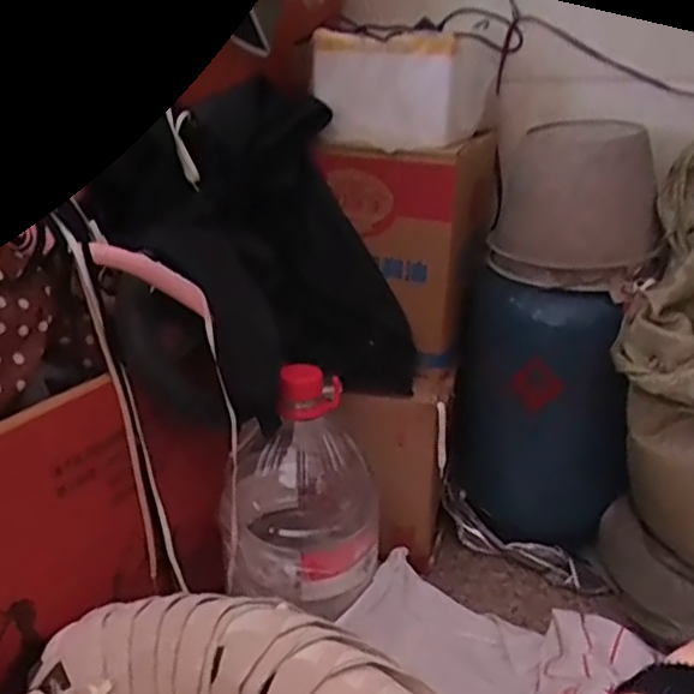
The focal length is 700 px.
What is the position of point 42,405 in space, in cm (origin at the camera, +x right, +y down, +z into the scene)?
(-31.3, 6.0, 71.7)

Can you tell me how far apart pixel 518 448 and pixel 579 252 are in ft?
1.149

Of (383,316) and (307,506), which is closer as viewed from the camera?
(307,506)

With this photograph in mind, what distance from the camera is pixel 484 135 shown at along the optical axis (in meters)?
1.106

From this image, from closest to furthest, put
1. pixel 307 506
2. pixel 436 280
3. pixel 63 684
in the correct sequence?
pixel 63 684, pixel 307 506, pixel 436 280

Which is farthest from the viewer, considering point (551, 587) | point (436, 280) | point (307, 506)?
point (551, 587)

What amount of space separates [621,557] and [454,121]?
718mm

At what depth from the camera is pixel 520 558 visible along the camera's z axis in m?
1.209

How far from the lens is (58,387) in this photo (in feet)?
2.557

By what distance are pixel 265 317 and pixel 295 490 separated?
241 millimetres

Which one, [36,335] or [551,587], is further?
[551,587]

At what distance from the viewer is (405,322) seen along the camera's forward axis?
1.090m

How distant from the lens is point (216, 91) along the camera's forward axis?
1.007m

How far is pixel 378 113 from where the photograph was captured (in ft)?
3.297

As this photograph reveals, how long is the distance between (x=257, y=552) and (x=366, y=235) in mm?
494

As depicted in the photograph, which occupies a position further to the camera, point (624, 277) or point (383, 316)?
point (383, 316)

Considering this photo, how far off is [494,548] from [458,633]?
8.45 inches

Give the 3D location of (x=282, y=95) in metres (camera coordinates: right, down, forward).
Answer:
(-0.093, -0.363, 1.004)

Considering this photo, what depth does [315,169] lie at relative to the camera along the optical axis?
3.367 ft

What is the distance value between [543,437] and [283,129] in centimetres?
63.9

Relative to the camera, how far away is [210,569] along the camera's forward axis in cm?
97.1

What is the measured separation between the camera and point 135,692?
26.36 inches

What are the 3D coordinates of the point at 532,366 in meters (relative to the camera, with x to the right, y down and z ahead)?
(0.275, 0.029, 1.033)
